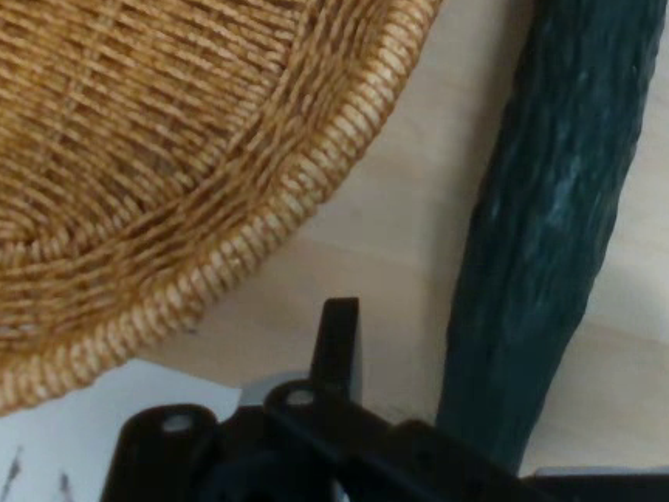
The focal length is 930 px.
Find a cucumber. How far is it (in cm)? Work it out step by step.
Pixel: (567, 154)
Endpoints: (500, 130), (630, 163)
Size in pixels = √((630 - 500)² + (163 - 130)²) = 134 px
Actual size ≈ 3.3 cm
Distance from the camera = focal length · actual size / size in pixels = 930 · 3.3 / 134 = 22.9 cm
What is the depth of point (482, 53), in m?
0.28
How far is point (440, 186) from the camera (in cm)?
26.8
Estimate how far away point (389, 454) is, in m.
0.12
